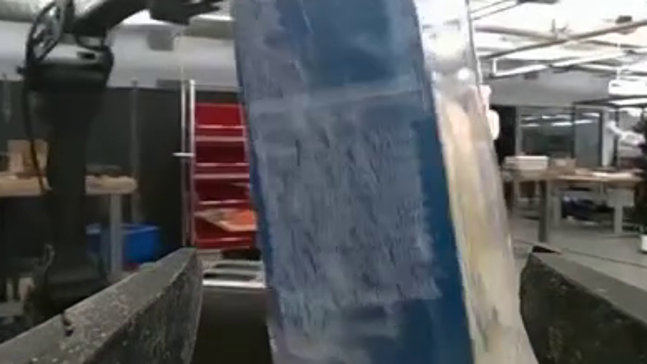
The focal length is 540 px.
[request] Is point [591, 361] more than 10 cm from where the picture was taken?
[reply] no
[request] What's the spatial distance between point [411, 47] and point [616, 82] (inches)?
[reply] ~211.2 in
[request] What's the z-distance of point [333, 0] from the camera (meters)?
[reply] ~0.099 m
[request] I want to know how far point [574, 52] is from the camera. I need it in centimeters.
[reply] ~470.6 cm
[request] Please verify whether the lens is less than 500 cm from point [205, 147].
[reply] yes
